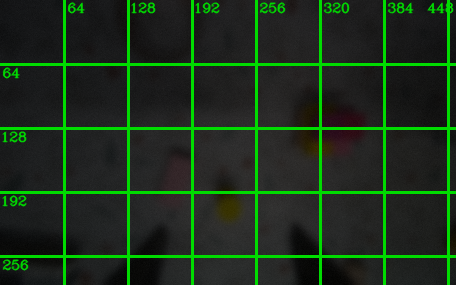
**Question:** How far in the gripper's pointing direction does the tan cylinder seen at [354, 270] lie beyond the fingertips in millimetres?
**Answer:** The remaining forward travel before the fingers are even with the tan cylinder seen at [354, 270] is 77 millimetres.

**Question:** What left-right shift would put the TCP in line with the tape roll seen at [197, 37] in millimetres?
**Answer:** Relative to the jaws, the side-to-side position of the tape roll seen at [197, 37] is 31 millimetres to the left.

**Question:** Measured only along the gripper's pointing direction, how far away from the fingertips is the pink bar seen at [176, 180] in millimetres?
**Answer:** The axial distance from the jaws to the pink bar seen at [176, 180] is 97 millimetres.

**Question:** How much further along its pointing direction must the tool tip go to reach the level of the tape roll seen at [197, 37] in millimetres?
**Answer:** Counting only the direction the gripper points, the tape roll seen at [197, 37] is ahead of the jaw tips by 143 millimetres.

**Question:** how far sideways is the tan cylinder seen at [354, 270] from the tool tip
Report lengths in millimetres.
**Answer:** To line the gripper up with the tan cylinder seen at [354, 270], it needs to move 200 millimetres to the right.

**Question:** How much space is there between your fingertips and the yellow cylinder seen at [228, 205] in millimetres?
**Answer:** Distance from the fingertips to the yellow cylinder seen at [228, 205]: 102 millimetres.

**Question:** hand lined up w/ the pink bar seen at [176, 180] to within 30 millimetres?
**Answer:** no

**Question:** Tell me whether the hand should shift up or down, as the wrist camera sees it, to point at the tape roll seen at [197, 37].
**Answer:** To point right at the tape roll seen at [197, 37], the image-frame shift for the gripper is up.

